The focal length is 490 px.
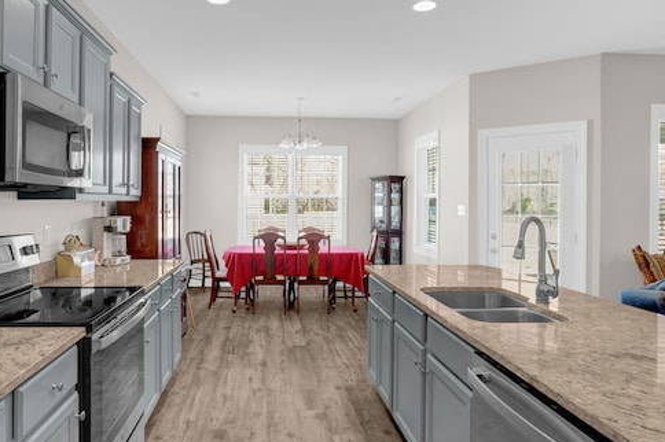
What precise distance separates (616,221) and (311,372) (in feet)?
10.7

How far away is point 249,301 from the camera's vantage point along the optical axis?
6229 millimetres

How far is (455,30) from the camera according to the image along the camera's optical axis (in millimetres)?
4060

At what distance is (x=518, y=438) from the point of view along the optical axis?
4.52 feet

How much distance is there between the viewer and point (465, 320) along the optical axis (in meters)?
1.96

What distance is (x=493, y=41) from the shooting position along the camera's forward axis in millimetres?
4378

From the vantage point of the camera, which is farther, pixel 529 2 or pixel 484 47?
pixel 484 47

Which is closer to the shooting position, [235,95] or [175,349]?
[175,349]

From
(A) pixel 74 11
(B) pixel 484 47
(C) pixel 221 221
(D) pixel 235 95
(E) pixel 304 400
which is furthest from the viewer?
(C) pixel 221 221

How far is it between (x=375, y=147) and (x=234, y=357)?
4.84 meters

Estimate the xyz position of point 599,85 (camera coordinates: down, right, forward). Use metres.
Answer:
(-1.29, 2.52, 4.88)

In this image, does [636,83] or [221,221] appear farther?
[221,221]

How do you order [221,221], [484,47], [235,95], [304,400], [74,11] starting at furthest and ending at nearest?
[221,221], [235,95], [484,47], [304,400], [74,11]

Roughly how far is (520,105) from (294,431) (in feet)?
13.3

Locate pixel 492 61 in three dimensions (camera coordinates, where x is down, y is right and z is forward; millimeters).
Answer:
(-1579, 1564, 4976)

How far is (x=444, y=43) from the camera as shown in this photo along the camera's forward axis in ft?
14.3

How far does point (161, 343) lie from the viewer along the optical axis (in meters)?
2.99

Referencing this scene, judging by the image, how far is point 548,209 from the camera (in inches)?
206

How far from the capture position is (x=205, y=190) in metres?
7.58

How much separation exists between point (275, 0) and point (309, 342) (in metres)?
3.01

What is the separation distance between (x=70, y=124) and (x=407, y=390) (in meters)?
2.11

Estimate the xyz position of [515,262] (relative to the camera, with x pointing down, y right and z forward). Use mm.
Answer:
(445, 1938, 5432)

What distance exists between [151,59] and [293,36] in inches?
60.7
